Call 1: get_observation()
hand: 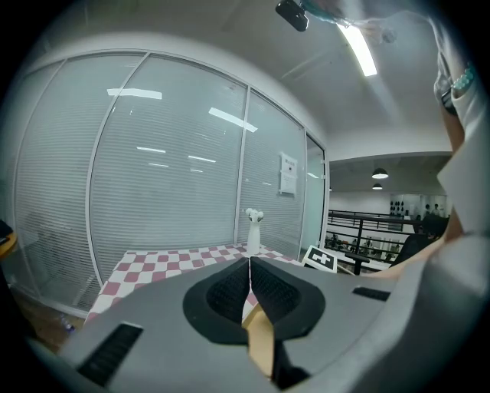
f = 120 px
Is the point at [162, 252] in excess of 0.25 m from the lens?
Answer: yes
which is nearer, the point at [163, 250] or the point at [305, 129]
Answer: the point at [163, 250]
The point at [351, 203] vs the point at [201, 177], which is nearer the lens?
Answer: the point at [201, 177]
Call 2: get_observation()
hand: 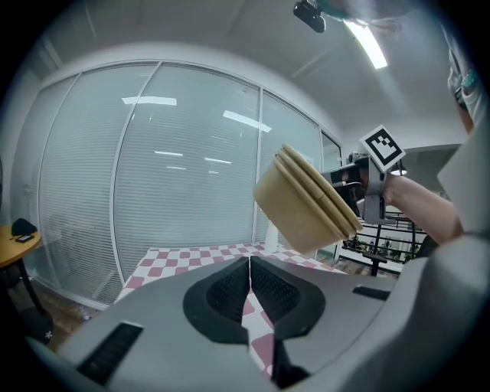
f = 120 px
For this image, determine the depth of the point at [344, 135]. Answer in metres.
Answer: about 1.945 m
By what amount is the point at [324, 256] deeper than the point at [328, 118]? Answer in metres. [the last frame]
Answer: about 0.265 m
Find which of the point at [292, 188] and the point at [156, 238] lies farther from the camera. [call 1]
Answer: the point at [292, 188]
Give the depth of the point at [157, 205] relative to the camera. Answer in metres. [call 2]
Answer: about 0.671 m
